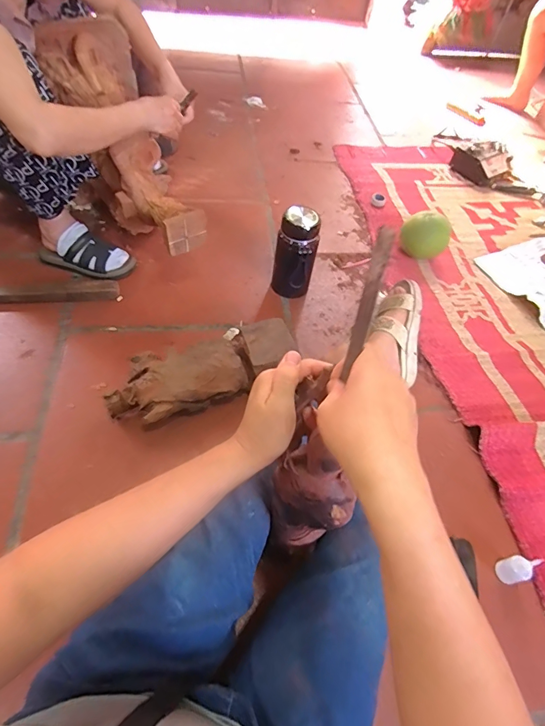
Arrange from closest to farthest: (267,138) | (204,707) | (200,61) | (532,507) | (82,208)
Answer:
(204,707) → (532,507) → (82,208) → (267,138) → (200,61)

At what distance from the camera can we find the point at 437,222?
1.087 meters

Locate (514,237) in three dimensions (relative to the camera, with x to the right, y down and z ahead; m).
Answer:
(0.753, -0.391, 1.258)

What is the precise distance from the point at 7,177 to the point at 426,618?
1044 mm

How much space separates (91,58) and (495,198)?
127.3 centimetres

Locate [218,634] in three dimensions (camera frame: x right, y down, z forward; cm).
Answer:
(-6.1, 30.6, 45.4)

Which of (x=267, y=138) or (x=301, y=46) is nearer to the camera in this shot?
(x=267, y=138)

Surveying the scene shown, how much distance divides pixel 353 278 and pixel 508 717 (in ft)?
3.227

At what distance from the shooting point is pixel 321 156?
4.810 feet

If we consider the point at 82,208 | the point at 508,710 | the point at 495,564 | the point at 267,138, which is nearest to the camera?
the point at 508,710

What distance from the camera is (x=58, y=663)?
402 millimetres

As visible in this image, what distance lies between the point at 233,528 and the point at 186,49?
2.034 meters

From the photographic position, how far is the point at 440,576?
0.237m

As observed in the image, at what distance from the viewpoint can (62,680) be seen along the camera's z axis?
38.8 centimetres

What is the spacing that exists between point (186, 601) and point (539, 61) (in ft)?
7.415

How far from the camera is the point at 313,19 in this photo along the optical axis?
76.53 inches

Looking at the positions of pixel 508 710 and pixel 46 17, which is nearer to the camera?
pixel 508 710

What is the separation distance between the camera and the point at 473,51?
210.5cm

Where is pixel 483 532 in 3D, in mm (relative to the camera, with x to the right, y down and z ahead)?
(379, 305, 725)

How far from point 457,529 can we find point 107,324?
0.843 m

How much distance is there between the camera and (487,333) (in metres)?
1.014

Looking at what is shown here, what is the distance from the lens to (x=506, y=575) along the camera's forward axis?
671mm

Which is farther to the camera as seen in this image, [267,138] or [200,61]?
[200,61]
